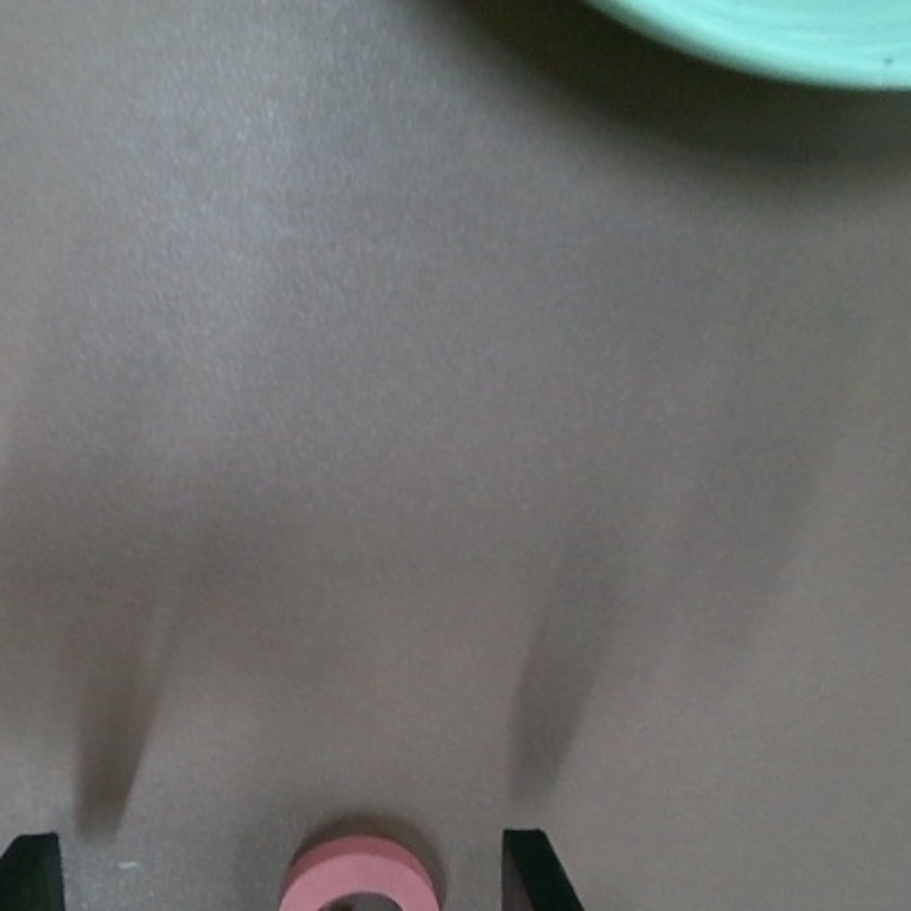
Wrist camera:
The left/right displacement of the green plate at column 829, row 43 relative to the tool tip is 9.1 cm right.
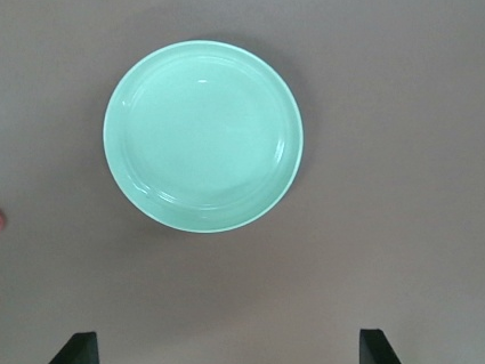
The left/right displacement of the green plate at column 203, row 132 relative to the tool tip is 4.3 cm left.
